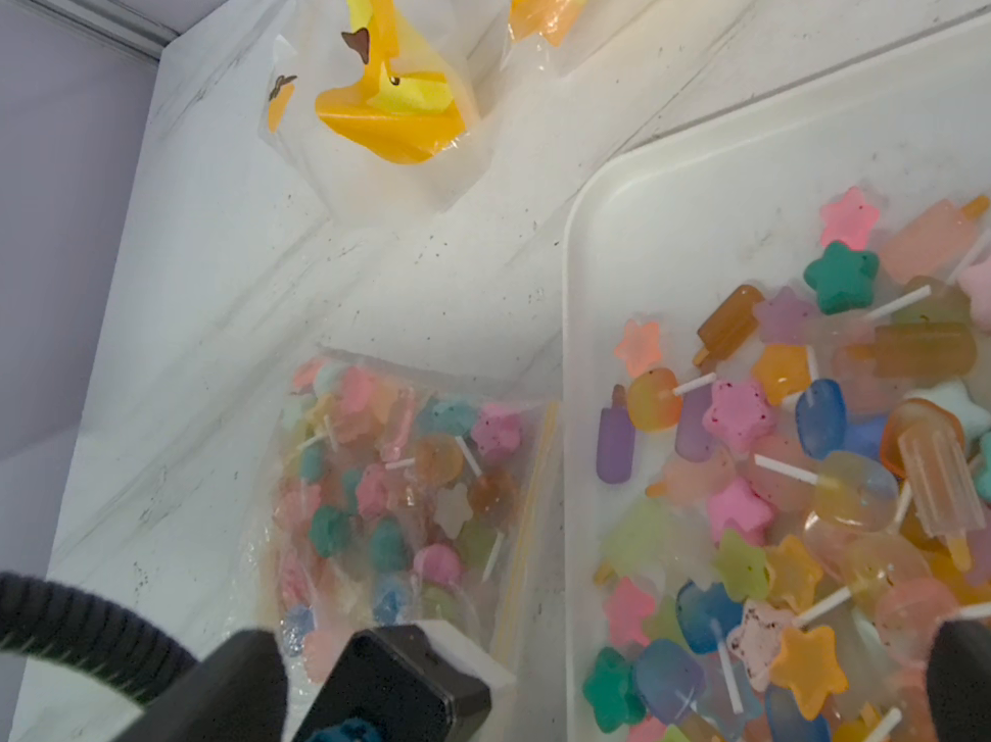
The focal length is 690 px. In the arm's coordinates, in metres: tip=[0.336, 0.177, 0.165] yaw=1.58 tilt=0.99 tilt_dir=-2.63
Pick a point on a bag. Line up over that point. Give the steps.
Bag: at (394, 500)
Going straight down, the gripper lands at: (867, 610)
Offset right in the image: about -0.215 m
Offset up in the image: about 0.034 m
Image right, in the arm's axes = (cos(yaw), sin(yaw)) = (cos(1.58), sin(1.58)) = (-0.009, 1.000)
Image up, in the arm's axes = (-sin(yaw), cos(yaw)) = (-1.000, -0.009)
Move = offset right * image right + offset up * image up = -0.215 * (-0.009, 1.000) + 0.034 * (-1.000, -0.009) = (-0.032, -0.215) m
Goal = tip + move = (0.336, 0.177) + (-0.032, -0.215) = (0.304, -0.038) m
Length of the move = sqrt((-0.032)^2 + (-0.215)^2) = 0.217 m
Lined up already (within 0.02 m)? 0.217 >= 0.02, so no
